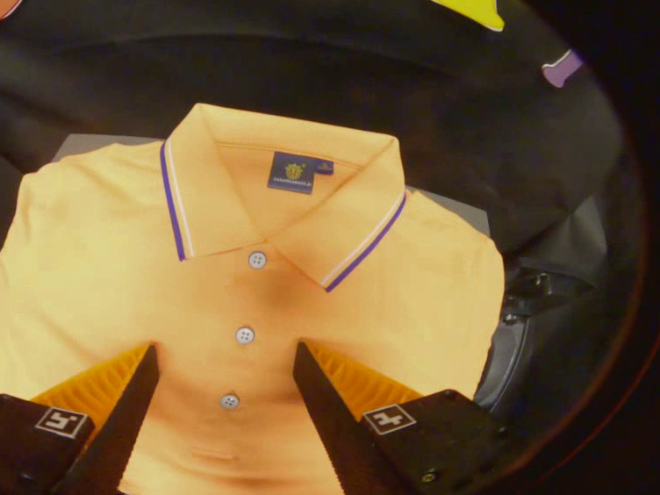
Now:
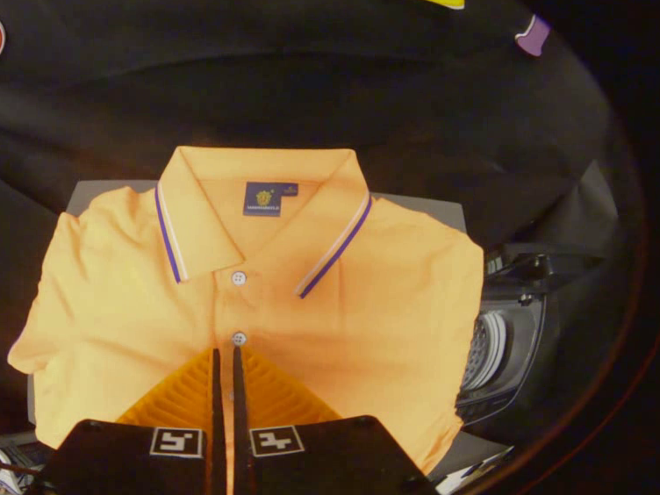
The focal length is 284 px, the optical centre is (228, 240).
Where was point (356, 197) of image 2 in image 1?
[395, 186]
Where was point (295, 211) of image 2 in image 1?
[329, 190]
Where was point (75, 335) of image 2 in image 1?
[40, 317]
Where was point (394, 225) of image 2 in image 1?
[428, 221]
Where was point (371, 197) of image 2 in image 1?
[407, 190]
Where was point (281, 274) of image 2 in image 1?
[309, 260]
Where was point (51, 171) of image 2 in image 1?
[37, 137]
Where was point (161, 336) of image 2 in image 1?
[149, 327]
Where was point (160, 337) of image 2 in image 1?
[148, 328]
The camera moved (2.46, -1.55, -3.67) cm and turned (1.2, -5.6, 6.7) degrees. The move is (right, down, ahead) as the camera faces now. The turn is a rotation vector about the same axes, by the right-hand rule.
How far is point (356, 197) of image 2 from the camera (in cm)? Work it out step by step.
Match in image 1: (395, 186)
Lens distortion: too large to triangulate
Depth ≈ 18.0 cm
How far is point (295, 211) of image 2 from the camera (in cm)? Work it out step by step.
Match in image 1: (329, 190)
Lens distortion: too large to triangulate
Depth ≈ 19.2 cm
